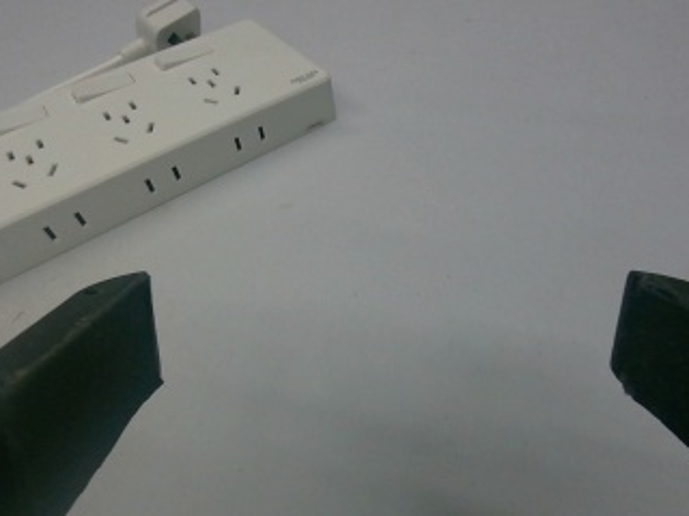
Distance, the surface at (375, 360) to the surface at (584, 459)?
6.7 centimetres.
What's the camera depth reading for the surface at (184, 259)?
19.1 centimetres.
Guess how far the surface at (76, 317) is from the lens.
7.2 centimetres.
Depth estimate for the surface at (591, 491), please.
12.9 centimetres.
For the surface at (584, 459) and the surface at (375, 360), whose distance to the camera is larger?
The surface at (375, 360).
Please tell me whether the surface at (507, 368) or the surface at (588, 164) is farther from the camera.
The surface at (588, 164).
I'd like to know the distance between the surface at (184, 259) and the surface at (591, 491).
16.1 centimetres.
